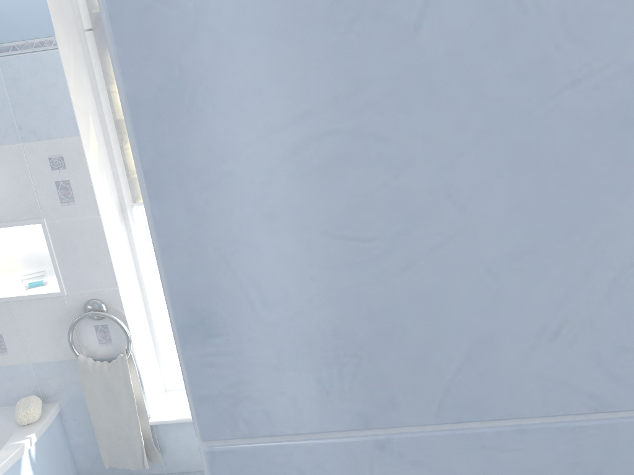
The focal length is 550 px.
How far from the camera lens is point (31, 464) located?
2383mm

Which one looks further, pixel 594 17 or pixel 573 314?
pixel 573 314

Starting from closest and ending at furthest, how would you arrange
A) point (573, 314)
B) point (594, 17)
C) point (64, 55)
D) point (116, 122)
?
1. point (594, 17)
2. point (573, 314)
3. point (64, 55)
4. point (116, 122)

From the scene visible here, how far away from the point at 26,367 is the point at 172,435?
751mm

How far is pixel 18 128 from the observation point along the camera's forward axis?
222 cm

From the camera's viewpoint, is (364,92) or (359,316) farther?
(359,316)

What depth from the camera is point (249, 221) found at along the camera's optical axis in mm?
213

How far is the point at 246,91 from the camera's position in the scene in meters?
0.20

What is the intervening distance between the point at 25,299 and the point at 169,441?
37.2 inches

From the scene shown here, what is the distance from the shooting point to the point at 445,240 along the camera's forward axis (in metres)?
0.21

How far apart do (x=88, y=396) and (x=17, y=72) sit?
1428 millimetres

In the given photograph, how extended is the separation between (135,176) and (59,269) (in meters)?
0.52

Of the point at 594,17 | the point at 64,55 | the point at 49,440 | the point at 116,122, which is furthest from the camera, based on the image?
the point at 49,440

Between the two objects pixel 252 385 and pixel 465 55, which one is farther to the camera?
pixel 252 385

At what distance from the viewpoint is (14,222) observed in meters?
2.34

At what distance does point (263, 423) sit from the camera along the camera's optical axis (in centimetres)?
24

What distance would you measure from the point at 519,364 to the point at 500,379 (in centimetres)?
1

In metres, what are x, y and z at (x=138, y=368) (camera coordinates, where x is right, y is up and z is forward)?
(-0.82, -0.60, 2.53)

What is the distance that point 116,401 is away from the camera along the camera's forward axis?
8.22ft

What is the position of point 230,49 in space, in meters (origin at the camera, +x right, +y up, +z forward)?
(-0.03, 0.07, 0.19)

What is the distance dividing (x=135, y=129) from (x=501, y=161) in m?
0.14

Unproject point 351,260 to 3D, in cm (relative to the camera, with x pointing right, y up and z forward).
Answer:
(1, -1, 22)

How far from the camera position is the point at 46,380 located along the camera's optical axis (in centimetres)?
258
